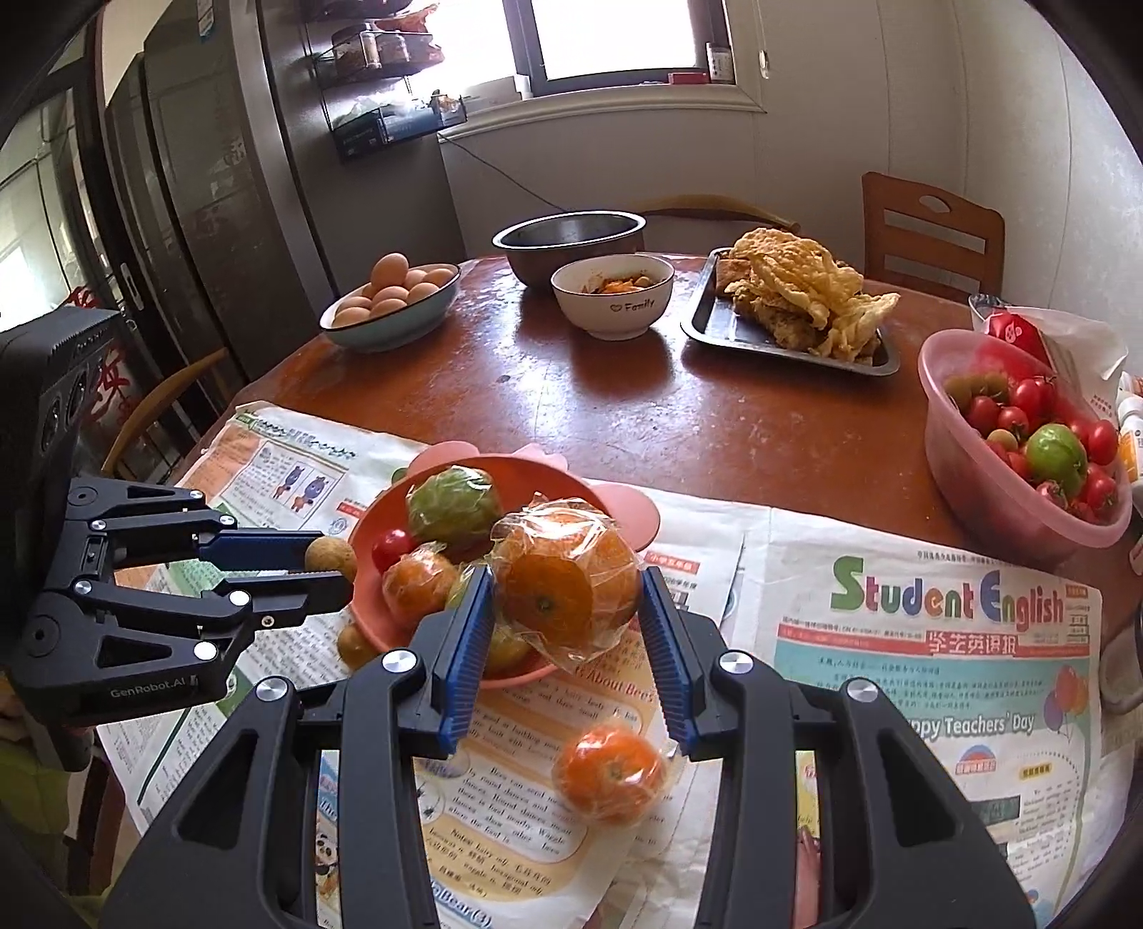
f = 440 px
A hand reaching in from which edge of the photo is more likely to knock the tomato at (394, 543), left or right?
left
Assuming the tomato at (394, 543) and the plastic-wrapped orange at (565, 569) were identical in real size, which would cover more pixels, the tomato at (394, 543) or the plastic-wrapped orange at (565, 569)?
the plastic-wrapped orange
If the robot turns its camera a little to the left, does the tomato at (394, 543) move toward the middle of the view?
yes
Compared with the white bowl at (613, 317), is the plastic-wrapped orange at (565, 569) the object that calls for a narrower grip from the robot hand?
yes
